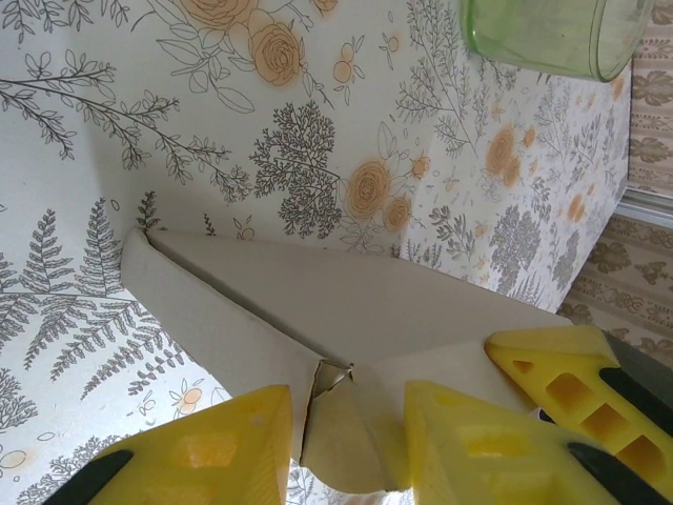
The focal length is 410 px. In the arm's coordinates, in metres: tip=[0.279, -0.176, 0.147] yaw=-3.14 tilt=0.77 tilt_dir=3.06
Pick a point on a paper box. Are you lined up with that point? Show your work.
Paper box: at (342, 326)
Going straight down, the gripper lands at: (335, 393)
Error right in the picture ≈ 0.023 m
Error up in the picture ≈ -0.006 m (measured in the arm's xy plane; from this camera angle, the point appears above the landing spot)
Picture right, in the arm's axes = (cos(yaw), sin(yaw)) = (cos(-3.14), sin(-3.14)) = (-1.000, -0.002)
Picture up, in the arm's axes = (-sin(yaw), cos(yaw)) = (0.002, -1.000)
Move = error right × picture right + error up × picture up = 0.023 × (-1.000, -0.002) + (-0.006) × (0.002, -1.000) = (-0.023, 0.006) m
Target = tip + move = (0.279, -0.176) + (-0.023, 0.006) = (0.256, -0.170) m
Distance to move = √((-0.023)² + 0.006²) = 0.024 m
Lined up (within 0.02 m)? 0.024 ≥ 0.02, so no
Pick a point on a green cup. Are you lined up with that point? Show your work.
Green cup: at (585, 39)
Going straight down, the gripper lands at: (335, 393)
Error right in the picture ≈ 0.218 m
Error up in the picture ≈ 0.067 m
Picture right, in the arm's axes = (cos(yaw), sin(yaw)) = (cos(-3.14), sin(-3.14)) = (-1.000, -0.002)
Picture up, in the arm's axes = (-sin(yaw), cos(yaw)) = (0.002, -1.000)
Move = error right × picture right + error up × picture up = 0.218 × (-1.000, -0.002) + 0.067 × (0.002, -1.000) = (-0.218, -0.067) m
Target = tip + move = (0.279, -0.176) + (-0.218, -0.067) = (0.061, -0.243) m
Distance to move = √((-0.218)² + (-0.067)²) = 0.228 m
Lined up (within 0.02 m)? 0.228 ≥ 0.02, so no
